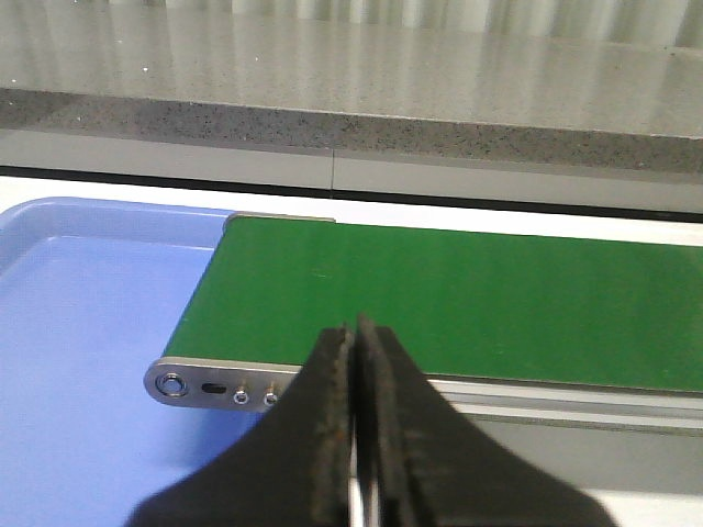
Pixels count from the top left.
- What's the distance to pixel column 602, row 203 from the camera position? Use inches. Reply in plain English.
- Depth: 22.9 in.
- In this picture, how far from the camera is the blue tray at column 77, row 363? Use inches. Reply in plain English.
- 13.6 in, roughly.
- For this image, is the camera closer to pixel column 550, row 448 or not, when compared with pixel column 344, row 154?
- Yes
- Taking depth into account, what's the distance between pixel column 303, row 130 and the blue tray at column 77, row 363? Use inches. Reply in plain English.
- Somewhere around 11.9 in.
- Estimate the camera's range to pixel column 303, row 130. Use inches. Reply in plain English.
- I'd estimate 21.4 in.
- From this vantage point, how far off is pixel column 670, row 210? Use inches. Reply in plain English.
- Pixel column 670, row 210 sits about 23.0 in away.
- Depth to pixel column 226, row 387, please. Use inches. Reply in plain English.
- 10.2 in, roughly.
